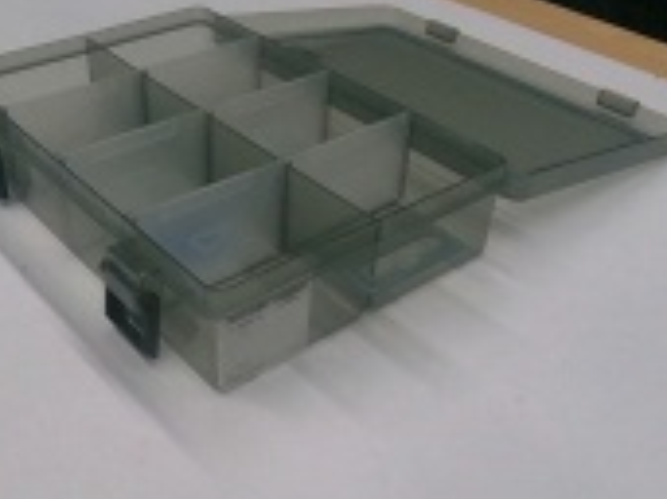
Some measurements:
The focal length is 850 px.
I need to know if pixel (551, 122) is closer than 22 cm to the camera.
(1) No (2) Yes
(1) No
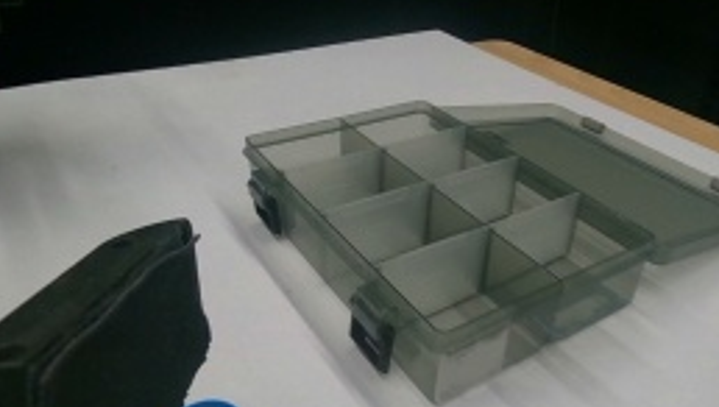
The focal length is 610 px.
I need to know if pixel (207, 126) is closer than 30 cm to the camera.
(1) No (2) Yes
(1) No
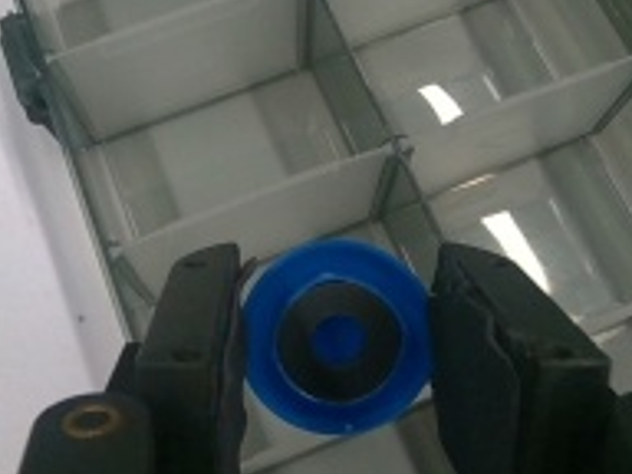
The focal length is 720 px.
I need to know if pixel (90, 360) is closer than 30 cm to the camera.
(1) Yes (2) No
(1) Yes
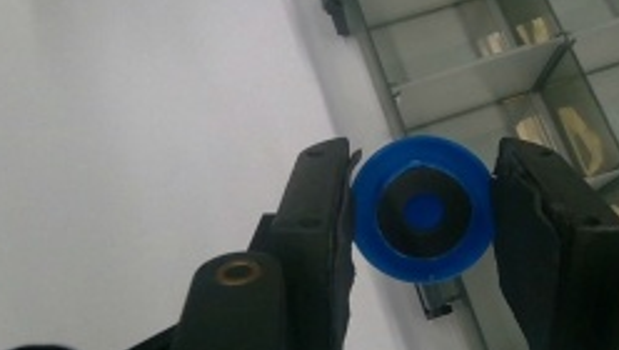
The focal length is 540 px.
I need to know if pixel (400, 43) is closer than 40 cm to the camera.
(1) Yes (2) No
(1) Yes
